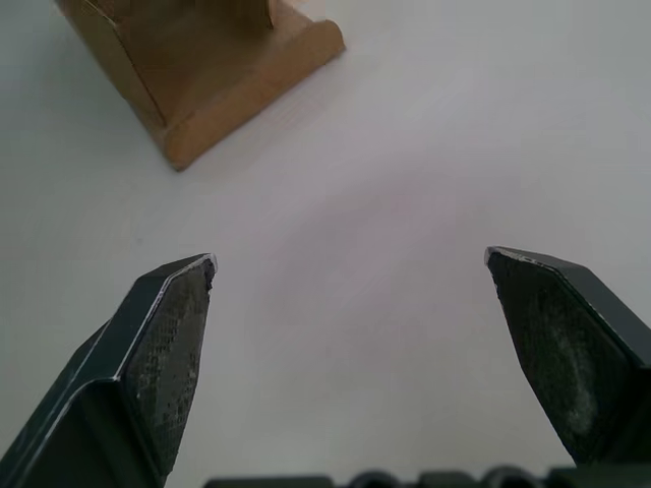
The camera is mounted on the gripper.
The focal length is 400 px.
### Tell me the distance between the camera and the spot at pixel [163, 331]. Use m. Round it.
It's roughly 0.07 m from the lens.

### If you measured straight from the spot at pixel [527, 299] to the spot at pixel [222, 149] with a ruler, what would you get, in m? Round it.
About 0.14 m.

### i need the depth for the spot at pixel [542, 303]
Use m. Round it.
About 0.08 m from the camera.

